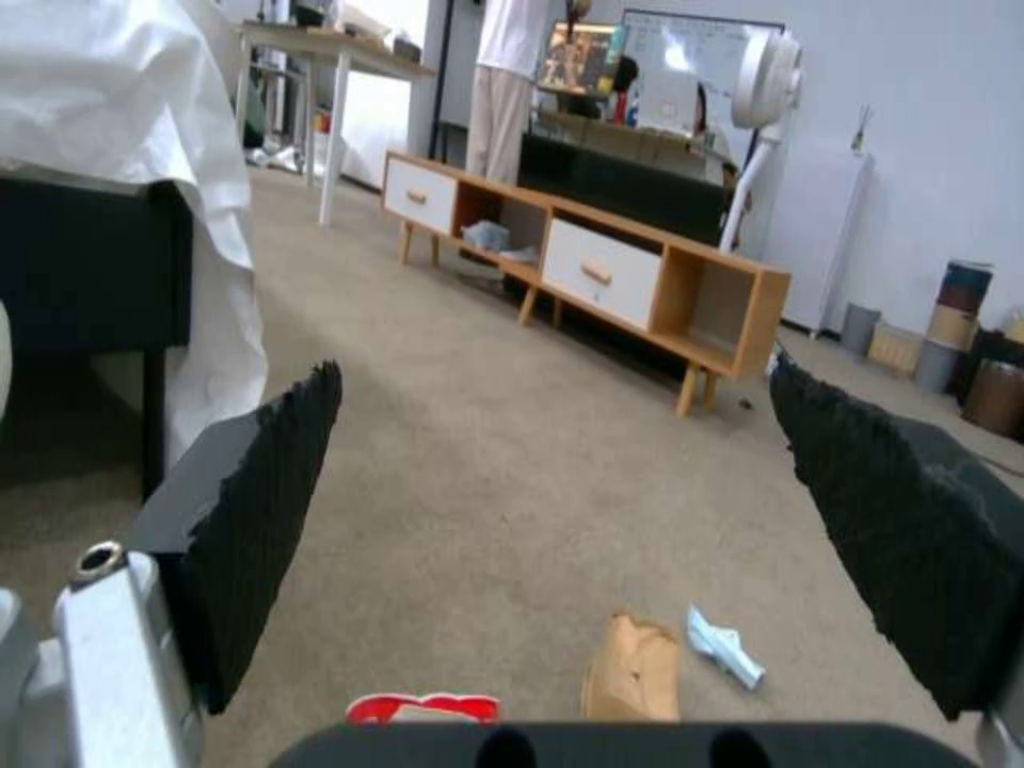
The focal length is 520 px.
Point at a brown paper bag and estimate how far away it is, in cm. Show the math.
Position in the image: (630, 681)
Endpoints: (589, 666), (677, 666)
Span in pixels = 677 - 589 = 88 px
Real span ~ 10.4 cm
Distance from the camera = focal length * real span / span in pixels = 520 * 10.4 / 88 = 61.5 cm
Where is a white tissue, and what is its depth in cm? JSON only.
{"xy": [713, 641], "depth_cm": 75.5}
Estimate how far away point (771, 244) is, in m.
4.036
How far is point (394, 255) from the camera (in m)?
2.609
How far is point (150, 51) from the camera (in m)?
0.584
